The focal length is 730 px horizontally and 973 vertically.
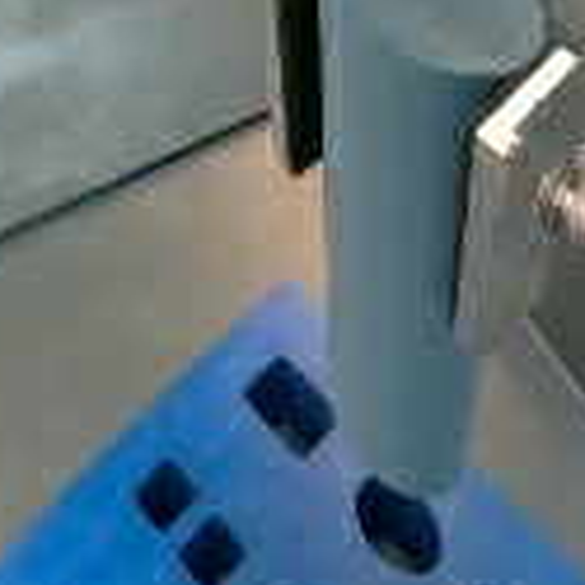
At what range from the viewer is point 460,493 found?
34.0 centimetres

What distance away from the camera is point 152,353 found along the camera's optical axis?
1.455 feet

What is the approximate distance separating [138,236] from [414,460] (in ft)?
1.143

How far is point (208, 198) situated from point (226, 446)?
0.607ft

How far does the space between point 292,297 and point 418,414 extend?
0.794 ft

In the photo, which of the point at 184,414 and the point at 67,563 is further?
the point at 184,414

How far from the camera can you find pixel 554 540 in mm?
379

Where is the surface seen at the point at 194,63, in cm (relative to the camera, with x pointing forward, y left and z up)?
(52.6, 6.7, 11.9)

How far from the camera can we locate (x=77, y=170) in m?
0.501

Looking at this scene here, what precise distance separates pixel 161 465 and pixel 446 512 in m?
0.136

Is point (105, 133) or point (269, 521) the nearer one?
point (269, 521)

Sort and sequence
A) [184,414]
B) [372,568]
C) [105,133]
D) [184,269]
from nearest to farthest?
[372,568] → [184,414] → [184,269] → [105,133]

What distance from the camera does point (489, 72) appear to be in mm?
112

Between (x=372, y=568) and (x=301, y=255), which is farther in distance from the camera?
(x=301, y=255)

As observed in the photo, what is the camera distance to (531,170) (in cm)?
10.9

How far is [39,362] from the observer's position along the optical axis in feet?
1.448

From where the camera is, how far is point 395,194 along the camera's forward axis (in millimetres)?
128

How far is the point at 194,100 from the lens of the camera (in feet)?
1.727

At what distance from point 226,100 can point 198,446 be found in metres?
0.238

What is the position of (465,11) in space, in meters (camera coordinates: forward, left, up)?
(0.118, -0.028, 0.034)

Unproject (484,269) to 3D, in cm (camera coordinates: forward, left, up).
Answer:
(12.3, -3.3, 0.3)

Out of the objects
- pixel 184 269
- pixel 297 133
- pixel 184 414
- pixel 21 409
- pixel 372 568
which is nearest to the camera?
pixel 297 133

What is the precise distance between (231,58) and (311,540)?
0.299 meters
